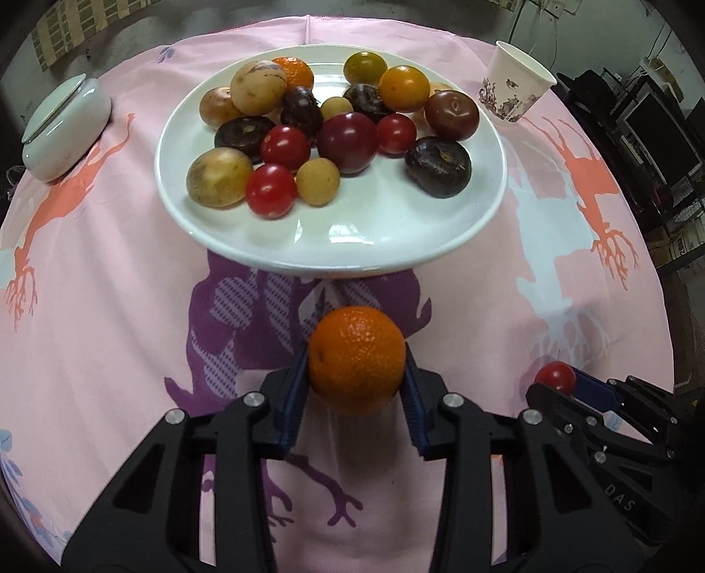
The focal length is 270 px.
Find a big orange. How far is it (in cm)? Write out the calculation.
Pixel: (356, 347)
Opposite edges: (309, 359), (404, 362)
Size in pixels = sqrt((404 - 309)^2 + (362 - 359)^2) = 95 px
Physical size: about 3.6 cm
Distance from the camera = focal length * physical size / size in pixels = 270 * 3.6 / 95 = 10.2 cm
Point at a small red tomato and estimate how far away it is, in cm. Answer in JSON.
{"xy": [270, 191], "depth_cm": 13.3}
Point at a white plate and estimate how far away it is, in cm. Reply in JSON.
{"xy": [380, 225], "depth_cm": 15.8}
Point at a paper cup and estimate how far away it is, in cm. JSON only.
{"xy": [515, 82], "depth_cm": 16.8}
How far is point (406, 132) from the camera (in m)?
0.16
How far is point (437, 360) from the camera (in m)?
0.14
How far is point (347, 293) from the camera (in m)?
0.15
